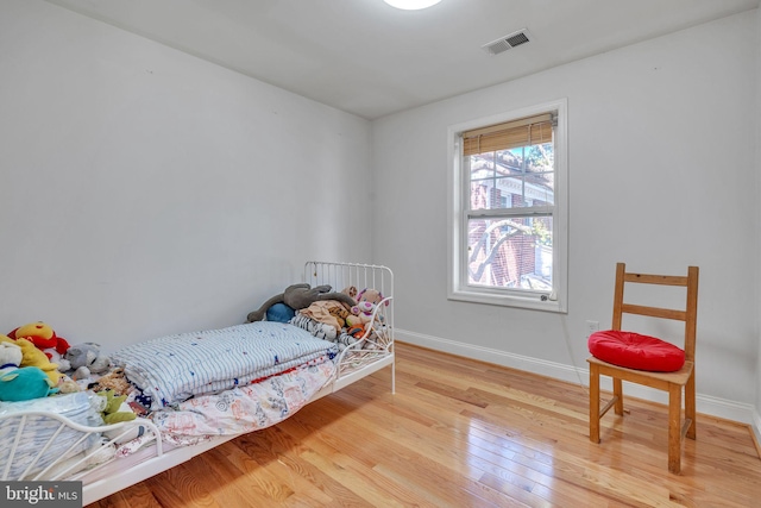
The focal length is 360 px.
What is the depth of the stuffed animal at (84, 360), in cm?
183.0
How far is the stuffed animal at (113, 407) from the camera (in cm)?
135.3
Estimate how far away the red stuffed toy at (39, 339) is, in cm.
172.4
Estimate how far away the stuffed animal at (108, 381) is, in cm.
168.1
